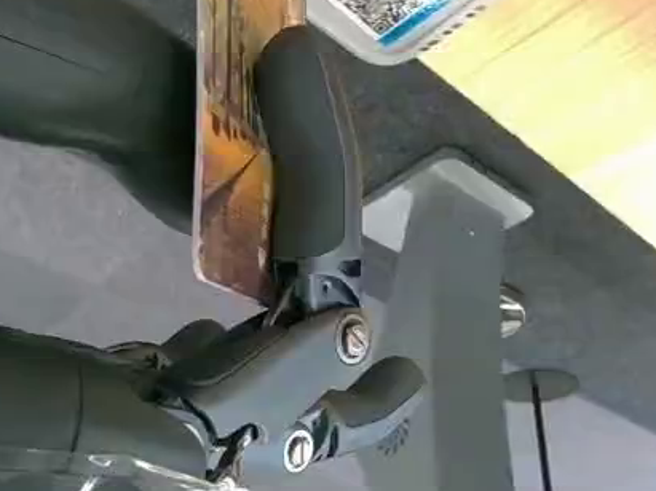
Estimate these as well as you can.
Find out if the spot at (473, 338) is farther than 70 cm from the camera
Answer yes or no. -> yes
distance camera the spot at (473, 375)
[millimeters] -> approximately 1288 mm
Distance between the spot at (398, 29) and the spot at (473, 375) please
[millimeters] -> approximately 1173 mm
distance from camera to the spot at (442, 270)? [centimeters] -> approximately 135 cm
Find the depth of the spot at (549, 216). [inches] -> approximately 62 in
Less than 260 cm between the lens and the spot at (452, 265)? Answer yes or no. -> yes
